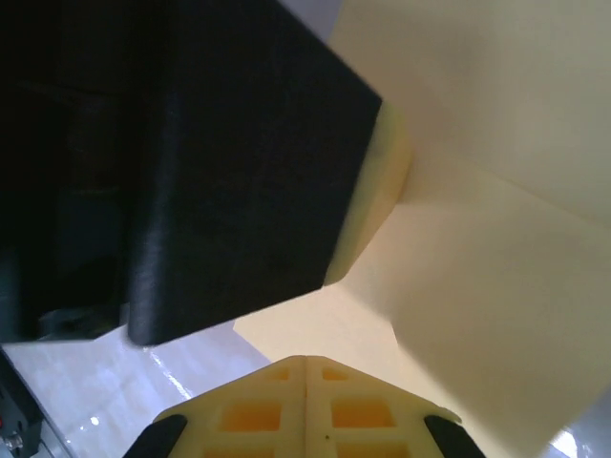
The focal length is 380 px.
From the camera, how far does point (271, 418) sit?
0.071 metres

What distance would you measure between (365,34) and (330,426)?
91 mm

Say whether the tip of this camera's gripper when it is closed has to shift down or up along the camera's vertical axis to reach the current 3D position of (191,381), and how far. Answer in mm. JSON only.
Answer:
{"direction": "down", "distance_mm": 30}

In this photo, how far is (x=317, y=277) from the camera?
6.9 cm

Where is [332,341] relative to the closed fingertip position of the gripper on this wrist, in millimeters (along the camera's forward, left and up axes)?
(27, -8, 1)

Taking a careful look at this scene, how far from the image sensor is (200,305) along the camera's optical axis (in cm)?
5.8

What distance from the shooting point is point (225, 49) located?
0.042 metres

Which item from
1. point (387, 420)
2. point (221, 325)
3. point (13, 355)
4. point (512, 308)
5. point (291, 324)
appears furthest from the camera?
point (13, 355)

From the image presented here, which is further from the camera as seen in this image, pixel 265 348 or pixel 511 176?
pixel 265 348

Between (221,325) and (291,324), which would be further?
(221,325)

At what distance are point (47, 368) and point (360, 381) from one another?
25.9 centimetres

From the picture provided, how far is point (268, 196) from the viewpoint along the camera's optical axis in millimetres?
54

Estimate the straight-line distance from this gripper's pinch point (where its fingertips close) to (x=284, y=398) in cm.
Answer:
2.5

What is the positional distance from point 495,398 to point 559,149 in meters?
0.063

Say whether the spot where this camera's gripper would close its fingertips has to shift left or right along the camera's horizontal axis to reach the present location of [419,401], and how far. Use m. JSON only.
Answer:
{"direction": "right", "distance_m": 0.020}

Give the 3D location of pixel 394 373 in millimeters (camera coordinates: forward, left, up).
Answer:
(111, -26, -42)

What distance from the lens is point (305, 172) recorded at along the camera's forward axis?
0.055 metres

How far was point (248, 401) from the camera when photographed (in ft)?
0.230

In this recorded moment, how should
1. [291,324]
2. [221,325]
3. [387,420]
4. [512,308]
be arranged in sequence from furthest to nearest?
[221,325]
[291,324]
[512,308]
[387,420]

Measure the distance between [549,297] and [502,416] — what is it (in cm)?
3.5

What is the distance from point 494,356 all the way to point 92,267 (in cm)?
9.2

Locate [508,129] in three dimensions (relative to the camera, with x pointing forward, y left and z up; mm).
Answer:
(84, -46, 23)

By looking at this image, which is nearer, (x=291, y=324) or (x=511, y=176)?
(x=511, y=176)

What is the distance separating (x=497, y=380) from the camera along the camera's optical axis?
0.312 feet

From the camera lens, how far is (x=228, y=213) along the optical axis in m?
0.052

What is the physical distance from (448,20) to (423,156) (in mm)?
31

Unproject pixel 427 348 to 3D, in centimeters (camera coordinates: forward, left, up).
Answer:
(10.4, -3.4, -3.2)
